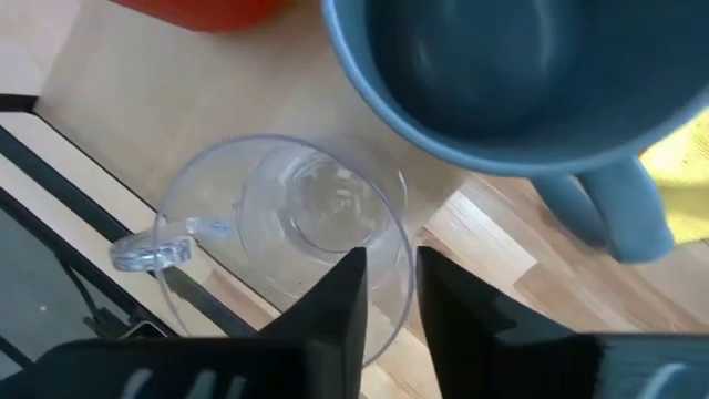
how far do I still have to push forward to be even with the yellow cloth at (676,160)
15 cm
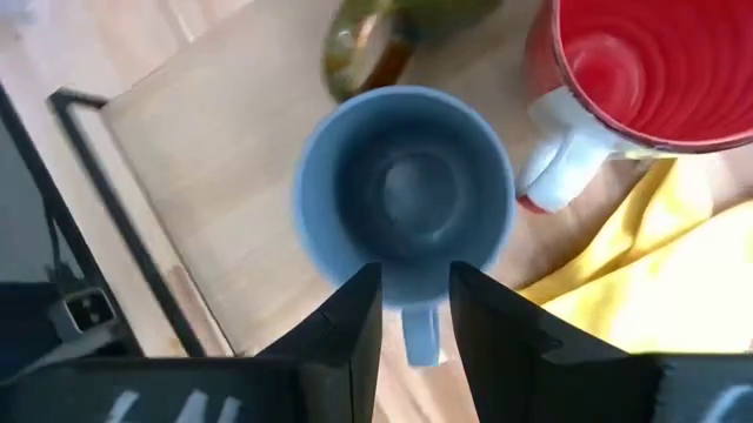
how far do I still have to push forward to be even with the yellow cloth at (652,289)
18 cm
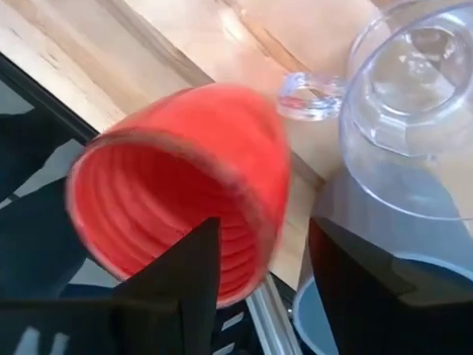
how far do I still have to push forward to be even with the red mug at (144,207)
2 cm
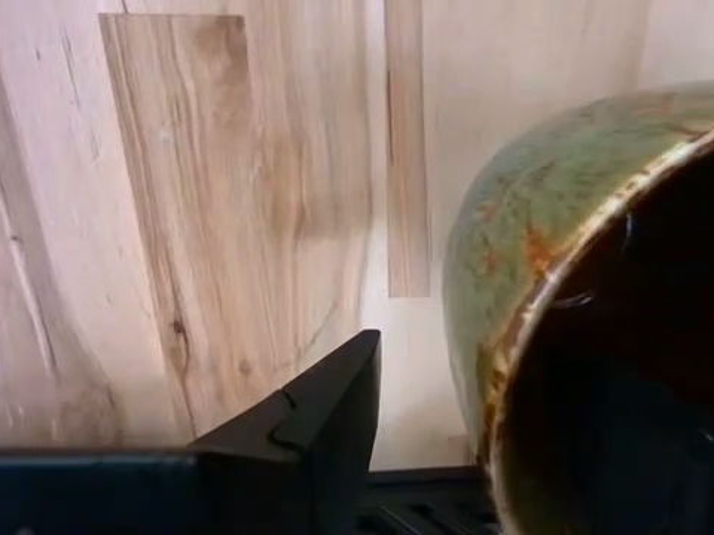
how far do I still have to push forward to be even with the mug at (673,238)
5 cm
